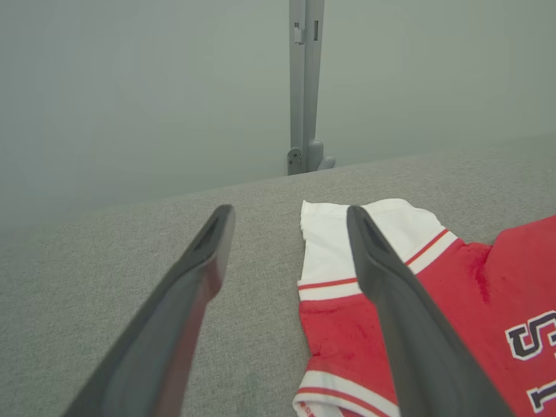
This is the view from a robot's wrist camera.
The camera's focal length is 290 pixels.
Along the camera's viewing axis, the surface at x=249, y=32 is 49.8 cm out.
Between the surface at x=432, y=68 and the surface at x=525, y=285, the lens is nearest to the surface at x=525, y=285.
The estimated distance from the surface at x=249, y=32 to the surface at x=178, y=160 is 30.1 cm.
The surface at x=529, y=233 and the surface at x=525, y=285 are 6.6 cm apart.
In this image, the depth of the surface at x=103, y=335 is roughly 22.3 cm.
The nearer to the camera, of the surface at x=529, y=233 and the surface at x=178, y=160, is the surface at x=529, y=233.
The surface at x=261, y=357 has a depth from the camera of 20.6 cm.
